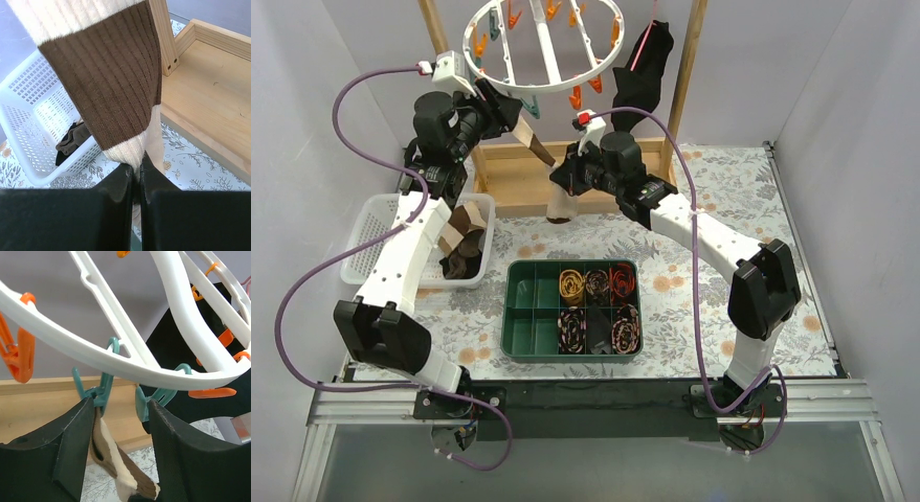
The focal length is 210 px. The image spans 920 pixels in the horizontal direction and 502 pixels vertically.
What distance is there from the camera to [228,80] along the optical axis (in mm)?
426

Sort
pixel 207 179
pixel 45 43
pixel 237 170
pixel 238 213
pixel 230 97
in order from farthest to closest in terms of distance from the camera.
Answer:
1. pixel 230 97
2. pixel 207 179
3. pixel 237 170
4. pixel 45 43
5. pixel 238 213

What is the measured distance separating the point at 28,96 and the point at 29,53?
0.120m

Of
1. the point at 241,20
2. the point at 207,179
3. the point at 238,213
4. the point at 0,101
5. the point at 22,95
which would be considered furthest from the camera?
the point at 22,95

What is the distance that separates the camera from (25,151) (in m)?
0.433

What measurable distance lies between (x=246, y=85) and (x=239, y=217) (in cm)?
45.2

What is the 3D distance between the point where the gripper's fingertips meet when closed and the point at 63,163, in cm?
25.4

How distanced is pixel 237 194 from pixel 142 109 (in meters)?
0.087

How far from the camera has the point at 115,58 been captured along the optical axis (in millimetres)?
111

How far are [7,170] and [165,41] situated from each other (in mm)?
516

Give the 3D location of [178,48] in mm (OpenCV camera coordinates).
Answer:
(126, -181, 480)

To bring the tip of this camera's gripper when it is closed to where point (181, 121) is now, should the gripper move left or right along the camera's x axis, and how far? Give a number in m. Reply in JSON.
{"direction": "right", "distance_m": 0.096}

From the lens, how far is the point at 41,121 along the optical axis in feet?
1.926

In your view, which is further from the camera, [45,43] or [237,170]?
[237,170]

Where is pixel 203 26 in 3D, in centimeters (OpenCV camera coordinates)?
(17.7, -22.5, 45.4)

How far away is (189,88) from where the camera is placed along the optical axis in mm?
454

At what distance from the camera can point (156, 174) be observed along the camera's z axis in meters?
0.097

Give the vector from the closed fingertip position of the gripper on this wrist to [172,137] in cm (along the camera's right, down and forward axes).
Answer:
(9.1, 0.4, 27.8)

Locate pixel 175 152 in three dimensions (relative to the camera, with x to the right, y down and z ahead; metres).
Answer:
(0.102, 0.055, 0.410)

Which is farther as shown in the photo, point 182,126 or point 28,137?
point 28,137

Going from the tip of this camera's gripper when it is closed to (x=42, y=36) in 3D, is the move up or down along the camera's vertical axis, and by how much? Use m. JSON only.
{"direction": "up", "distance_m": 0.062}

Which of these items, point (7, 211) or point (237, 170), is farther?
point (237, 170)

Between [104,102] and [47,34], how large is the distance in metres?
0.041

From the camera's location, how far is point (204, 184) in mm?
364

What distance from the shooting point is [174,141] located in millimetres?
420

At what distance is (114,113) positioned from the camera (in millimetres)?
108

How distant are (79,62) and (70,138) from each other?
400mm
